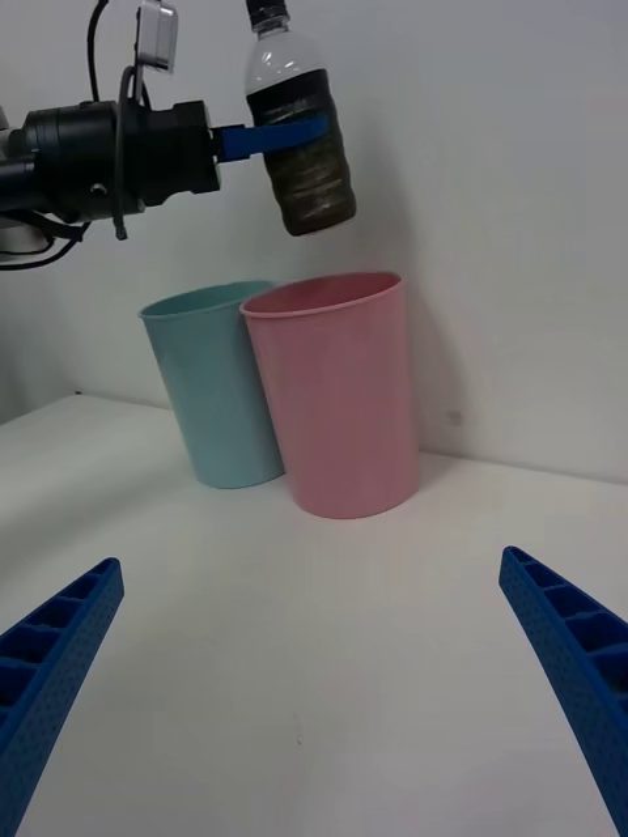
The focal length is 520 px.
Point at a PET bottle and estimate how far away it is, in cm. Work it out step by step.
Position in the image: (313, 186)
Edges: (255, 122), (334, 103)
Apparent span = √((334 − 255)² + (122 − 103)²) = 81 px
Physical span ≈ 6.1 cm
Depth = focal length × physical span / apparent span = 520 × 6.1 / 81 = 39.2 cm
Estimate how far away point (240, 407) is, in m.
0.572
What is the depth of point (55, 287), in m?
1.004
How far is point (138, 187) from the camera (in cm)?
36.1
